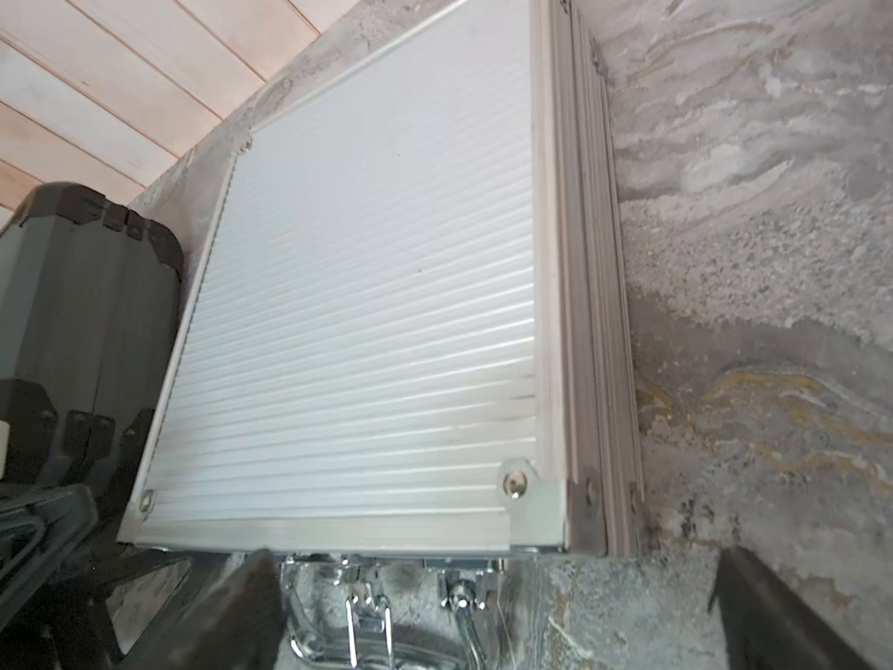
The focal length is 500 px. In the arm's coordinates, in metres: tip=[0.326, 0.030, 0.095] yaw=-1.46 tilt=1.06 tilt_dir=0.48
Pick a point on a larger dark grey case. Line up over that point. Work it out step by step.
Larger dark grey case: pixel (40, 315)
Where the gripper would land: (653, 580)
Offset right in the picture: about -0.329 m
Offset up in the picture: about 0.128 m
Picture right, in the arm's axes = (cos(yaw), sin(yaw)) = (cos(-1.46), sin(-1.46)) = (0.111, -0.994)
Picture up, in the arm's axes = (-sin(yaw), cos(yaw)) = (0.994, 0.111)
Move = offset right * picture right + offset up * picture up = -0.329 * (0.111, -0.994) + 0.128 * (0.994, 0.111) = (0.091, 0.341) m
Goal = tip + move = (0.326, 0.030) + (0.091, 0.341) = (0.417, 0.371) m
Distance to move = sqrt(0.091^2 + 0.341^2) = 0.353 m
Lined up already (within 0.02 m)? 0.353 >= 0.02, so no
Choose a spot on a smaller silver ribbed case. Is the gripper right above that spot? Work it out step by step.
Smaller silver ribbed case: pixel (373, 315)
Where the gripper would land: (653, 580)
Offset right in the picture: about -0.072 m
Offset up in the picture: about 0.078 m
Picture right, in the arm's axes = (cos(yaw), sin(yaw)) = (cos(-1.46), sin(-1.46)) = (0.111, -0.994)
Picture up, in the arm's axes = (-sin(yaw), cos(yaw)) = (0.994, 0.111)
Move = offset right * picture right + offset up * picture up = -0.072 * (0.111, -0.994) + 0.078 * (0.994, 0.111) = (0.070, 0.080) m
Goal = tip + move = (0.326, 0.030) + (0.070, 0.080) = (0.396, 0.110) m
Distance to move = sqrt(0.070^2 + 0.080^2) = 0.106 m
Lined up (within 0.02 m)? 0.106 >= 0.02, so no
